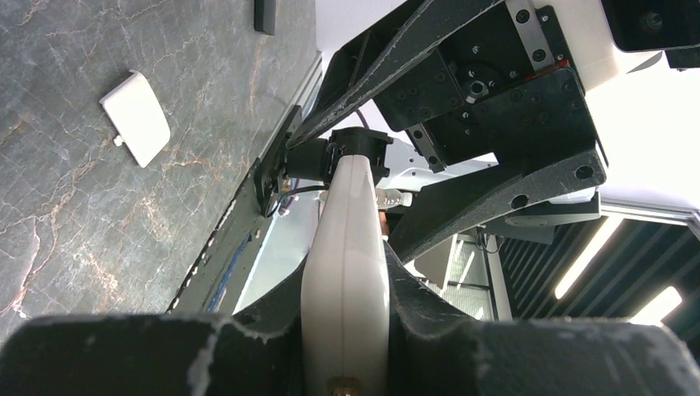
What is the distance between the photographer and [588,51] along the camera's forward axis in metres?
0.158

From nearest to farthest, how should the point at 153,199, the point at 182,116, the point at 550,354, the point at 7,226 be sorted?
the point at 550,354 < the point at 7,226 < the point at 153,199 < the point at 182,116

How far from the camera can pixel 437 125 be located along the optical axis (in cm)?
21.2

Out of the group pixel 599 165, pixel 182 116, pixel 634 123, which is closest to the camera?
pixel 599 165

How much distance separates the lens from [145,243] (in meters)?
0.237

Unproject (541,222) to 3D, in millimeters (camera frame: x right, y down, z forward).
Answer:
(260, 32, 496)

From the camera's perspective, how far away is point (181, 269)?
28.6cm

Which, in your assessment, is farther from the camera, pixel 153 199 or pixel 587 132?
pixel 153 199

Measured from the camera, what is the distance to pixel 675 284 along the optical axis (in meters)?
2.440

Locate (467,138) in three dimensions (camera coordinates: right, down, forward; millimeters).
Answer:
(67, -36, 213)

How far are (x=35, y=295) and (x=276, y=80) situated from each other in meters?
0.362

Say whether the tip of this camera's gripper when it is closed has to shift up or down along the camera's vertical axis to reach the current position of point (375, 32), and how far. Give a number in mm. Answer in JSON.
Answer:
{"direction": "up", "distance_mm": 104}

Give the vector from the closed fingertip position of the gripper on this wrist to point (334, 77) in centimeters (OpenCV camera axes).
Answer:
(-0.9, -8.3, 4.0)

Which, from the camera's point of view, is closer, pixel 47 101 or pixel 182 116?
pixel 47 101

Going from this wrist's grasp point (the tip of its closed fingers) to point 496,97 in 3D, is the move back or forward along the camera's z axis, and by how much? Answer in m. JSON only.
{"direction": "forward", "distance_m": 0.029}

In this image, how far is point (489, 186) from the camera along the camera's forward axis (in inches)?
7.26

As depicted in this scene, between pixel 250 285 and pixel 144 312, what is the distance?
21.3 centimetres

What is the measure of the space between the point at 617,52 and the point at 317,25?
620 mm

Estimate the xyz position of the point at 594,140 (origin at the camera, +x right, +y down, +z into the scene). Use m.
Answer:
(0.116, -0.028, 0.171)

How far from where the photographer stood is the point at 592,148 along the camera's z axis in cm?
16.7

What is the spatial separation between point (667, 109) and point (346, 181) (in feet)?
2.848

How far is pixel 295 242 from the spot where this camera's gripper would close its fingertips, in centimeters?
56.7

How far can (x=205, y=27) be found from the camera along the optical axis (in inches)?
10.86

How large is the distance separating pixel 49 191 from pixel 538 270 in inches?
172.69

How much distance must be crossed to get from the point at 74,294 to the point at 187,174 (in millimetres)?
119

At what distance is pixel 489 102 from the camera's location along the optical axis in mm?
182

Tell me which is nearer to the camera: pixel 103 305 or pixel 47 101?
pixel 47 101
